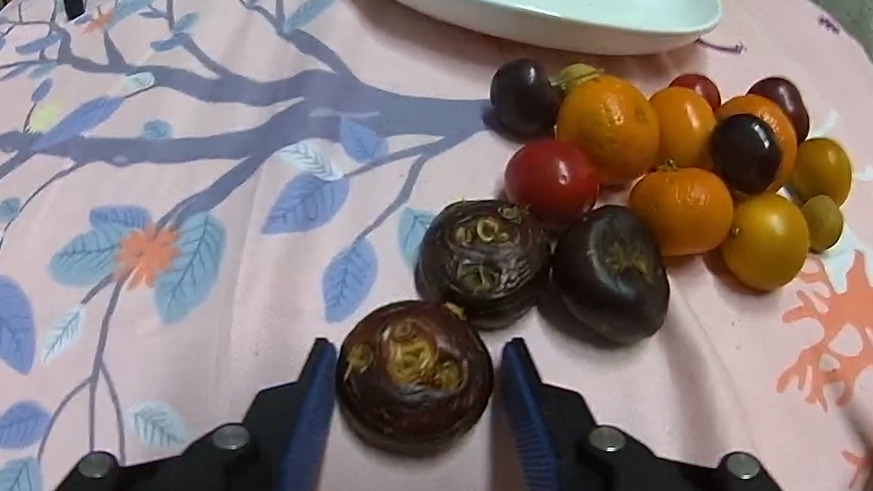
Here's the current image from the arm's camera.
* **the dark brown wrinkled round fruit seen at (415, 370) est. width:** 3.9 cm
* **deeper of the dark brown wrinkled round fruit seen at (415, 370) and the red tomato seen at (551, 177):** the red tomato
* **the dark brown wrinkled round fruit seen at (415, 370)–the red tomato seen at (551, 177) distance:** 7.5 cm
